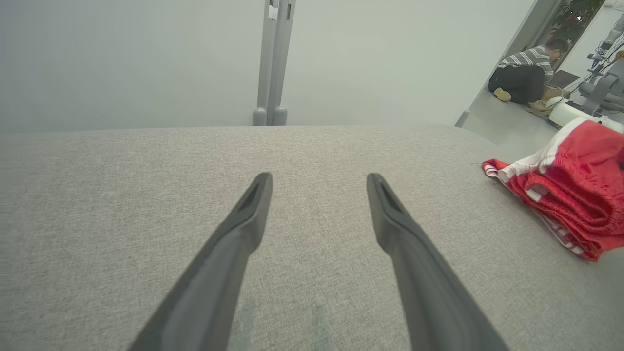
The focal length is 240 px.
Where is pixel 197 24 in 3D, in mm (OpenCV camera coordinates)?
(-227, -286, 460)

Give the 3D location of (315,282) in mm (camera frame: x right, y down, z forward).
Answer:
(1, 81, 173)

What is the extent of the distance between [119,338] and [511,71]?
3.312m

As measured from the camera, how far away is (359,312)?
0.163 meters

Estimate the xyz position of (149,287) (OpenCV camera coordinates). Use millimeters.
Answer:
(-102, 74, 146)

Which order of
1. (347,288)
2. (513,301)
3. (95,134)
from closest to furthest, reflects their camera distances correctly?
(347,288), (513,301), (95,134)

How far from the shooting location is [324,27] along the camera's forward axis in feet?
1.901

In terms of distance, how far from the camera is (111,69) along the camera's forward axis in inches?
17.29

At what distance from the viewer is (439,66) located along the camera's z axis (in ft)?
2.649

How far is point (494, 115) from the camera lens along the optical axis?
7.091 ft

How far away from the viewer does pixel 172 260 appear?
0.162 meters

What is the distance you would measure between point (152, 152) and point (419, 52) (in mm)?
781

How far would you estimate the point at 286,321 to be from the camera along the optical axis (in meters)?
0.150

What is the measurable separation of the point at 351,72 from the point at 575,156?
1.742 ft

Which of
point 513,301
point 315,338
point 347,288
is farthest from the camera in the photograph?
point 513,301

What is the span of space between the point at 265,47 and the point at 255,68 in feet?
0.177

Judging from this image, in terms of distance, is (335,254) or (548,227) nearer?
(335,254)

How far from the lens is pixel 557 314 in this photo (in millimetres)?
208

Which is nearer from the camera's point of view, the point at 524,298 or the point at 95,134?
the point at 524,298

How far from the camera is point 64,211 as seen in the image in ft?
0.563

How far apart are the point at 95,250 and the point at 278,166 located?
0.541 feet

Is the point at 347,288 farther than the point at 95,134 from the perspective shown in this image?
No

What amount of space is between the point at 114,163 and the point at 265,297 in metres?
0.193
